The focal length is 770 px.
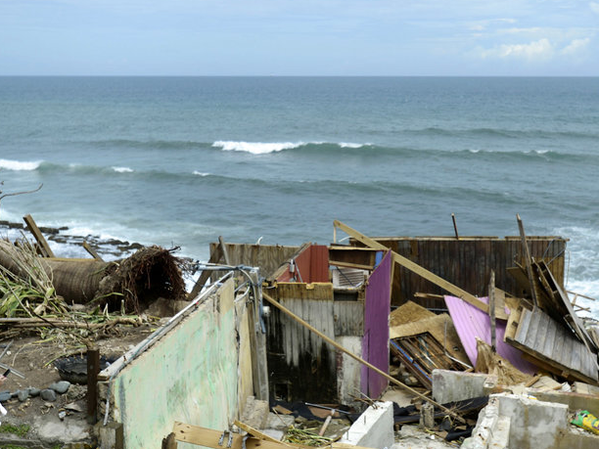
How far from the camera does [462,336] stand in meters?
11.6

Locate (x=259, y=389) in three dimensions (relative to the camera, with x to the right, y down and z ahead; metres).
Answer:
(-0.48, 2.01, 9.32)

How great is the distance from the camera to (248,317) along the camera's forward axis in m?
8.91

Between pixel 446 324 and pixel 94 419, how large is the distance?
23.9ft

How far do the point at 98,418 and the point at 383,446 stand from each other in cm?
355

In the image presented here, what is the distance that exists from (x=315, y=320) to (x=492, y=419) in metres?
2.49

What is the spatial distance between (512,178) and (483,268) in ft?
100

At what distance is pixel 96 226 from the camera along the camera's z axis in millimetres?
29433

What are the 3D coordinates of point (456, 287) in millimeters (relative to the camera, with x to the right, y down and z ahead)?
(2655, 1061, 13037)

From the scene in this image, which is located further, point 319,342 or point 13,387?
point 319,342

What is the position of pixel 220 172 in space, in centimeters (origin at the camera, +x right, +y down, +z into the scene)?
(-460, -302, 4488)

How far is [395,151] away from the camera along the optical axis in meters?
52.5

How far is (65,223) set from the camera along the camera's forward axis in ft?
96.6

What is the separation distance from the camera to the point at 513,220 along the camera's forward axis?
32.2 meters

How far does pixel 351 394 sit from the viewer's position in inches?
400

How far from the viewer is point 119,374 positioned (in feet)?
18.3

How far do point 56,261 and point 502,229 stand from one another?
23692 millimetres

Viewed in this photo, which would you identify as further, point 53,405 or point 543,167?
point 543,167

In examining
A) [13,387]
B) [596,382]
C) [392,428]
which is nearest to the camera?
[13,387]

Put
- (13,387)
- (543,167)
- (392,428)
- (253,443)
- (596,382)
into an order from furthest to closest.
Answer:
1. (543,167)
2. (596,382)
3. (392,428)
4. (13,387)
5. (253,443)

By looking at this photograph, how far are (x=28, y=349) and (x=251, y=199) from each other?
29.2m

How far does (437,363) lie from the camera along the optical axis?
1151 cm

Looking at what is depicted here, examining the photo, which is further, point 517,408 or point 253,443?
point 517,408
